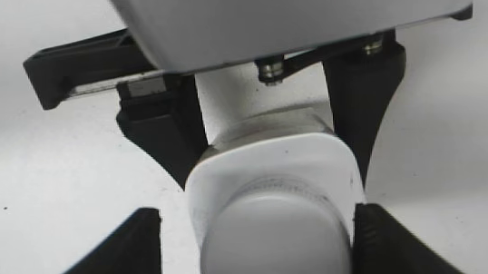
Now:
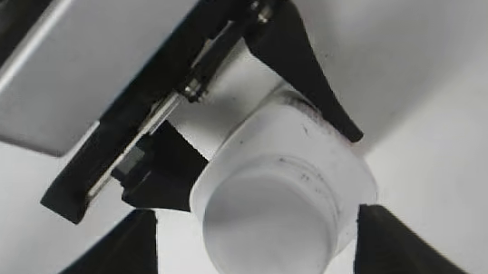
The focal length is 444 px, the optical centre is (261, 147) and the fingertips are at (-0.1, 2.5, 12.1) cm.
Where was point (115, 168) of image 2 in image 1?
[124, 83]
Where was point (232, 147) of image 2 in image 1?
[273, 151]
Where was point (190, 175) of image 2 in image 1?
[193, 140]
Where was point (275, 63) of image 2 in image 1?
[349, 95]
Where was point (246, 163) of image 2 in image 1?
[284, 179]
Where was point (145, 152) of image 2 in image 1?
[167, 90]
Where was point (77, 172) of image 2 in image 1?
[80, 61]
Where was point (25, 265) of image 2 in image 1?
out of view
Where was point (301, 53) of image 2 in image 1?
[375, 103]
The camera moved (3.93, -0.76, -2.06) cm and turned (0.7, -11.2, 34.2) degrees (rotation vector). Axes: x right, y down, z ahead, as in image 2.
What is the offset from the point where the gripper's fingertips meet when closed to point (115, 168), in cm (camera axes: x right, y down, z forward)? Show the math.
Match in image 1: (124, 83)
Lens distortion: small
With the camera's turn undone = (124, 83) rotated by (-0.7, 11.2, -34.2) degrees = (200, 151)
Disparity in x = 200 - 115 = 85 px
Pixels from centre = 200 - 261 = -61 px
Depth = (focal length * move right - pixels from centre * move ahead) / disparity = (444 * 3.93 - (-61) * (-2.06)) / 85 = (1744.92 - 125.66) / 85 = 1619.26 / 85 = 19.1 cm
Right of the camera = (x - centre x) * depth / focal length = (115 - 261) * 19.1 / 444 = -6.3 cm
Down from the camera = (y - centre y) * depth / focal length = (168 - 147) * 19.1 / 444 = 0.9 cm
From the fingertips = (right, down, depth) - fingertips = (-6.3, 0.9, 19.1) - (-0.1, 2.5, 12.1) = (-6.2, -1.6, 7.0) cm
If I closed now, would that point be between the fingertips? no
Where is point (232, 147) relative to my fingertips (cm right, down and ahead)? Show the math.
Match in image 1: (273, 151)
Lens distortion: small
With the camera's turn undone = (273, 151) rotated by (-0.7, 11.2, -34.2) degrees = (358, 123)
Disparity in x = 358 - 232 = 126 px
Pixels from centre = 358 - 261 = 97 px
Depth = (focal length * move right - pixels from centre * move ahead) / disparity = (444 * 3.93 - 97 * (-2.06)) / 126 = (1744.92 - (-199.82)) / 126 = 1944.74 / 126 = 15.4 cm
Right of the camera = (x - centre x) * depth / focal length = (232 - 261) * 15.4 / 444 = -1.0 cm
Down from the camera = (y - centre y) * depth / focal length = (147 - 147) * 15.4 / 444 = 0.0 cm
From the fingertips = (right, down, depth) - fingertips = (-1.0, 0.0, 15.4) - (-0.1, 2.5, 12.1) = (-0.9, -2.5, 3.3) cm
If I closed now, would that point be between the fingertips? no
